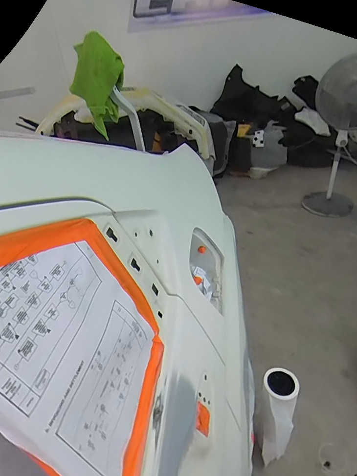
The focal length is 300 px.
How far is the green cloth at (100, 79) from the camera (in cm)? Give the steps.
Edges: (92, 31), (108, 140)
Actual size ≈ 27.4 cm
Size in pixels = √((108 - 92)² + (140 - 31)²) = 110 px
Depth = focal length × actual size / size in pixels = 300 × 27.4 / 110 = 74.7 cm
